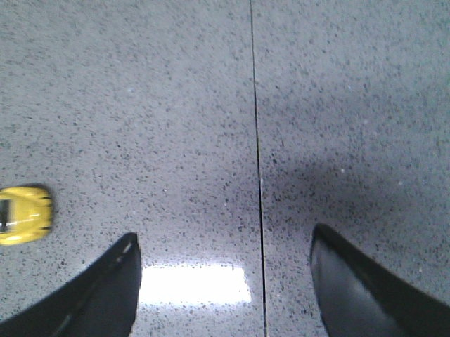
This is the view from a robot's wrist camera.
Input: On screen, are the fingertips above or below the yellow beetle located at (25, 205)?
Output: Below.
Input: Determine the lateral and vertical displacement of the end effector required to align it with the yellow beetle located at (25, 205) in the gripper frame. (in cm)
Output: 16.3 cm to the left and 6.2 cm down.
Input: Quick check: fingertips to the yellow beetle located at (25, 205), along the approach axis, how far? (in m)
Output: Roughly 0.151 m.
